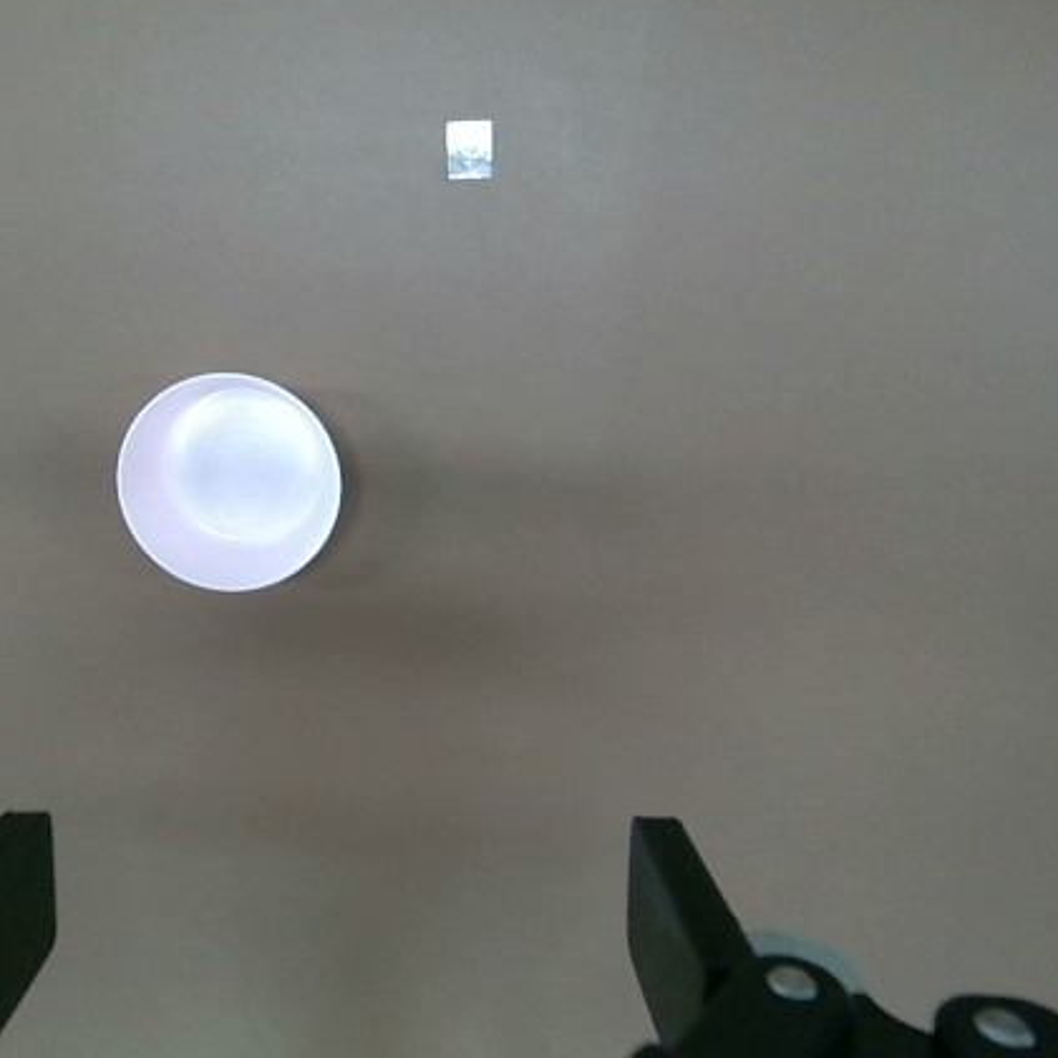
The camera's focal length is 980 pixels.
Input: Width of the white bowl greater than 30 cm?
Output: no
Input: How far away from the viewer does the small white square sit? (Unit: centimetres) Tell me briefly.
Output: About 53 cm from the camera.
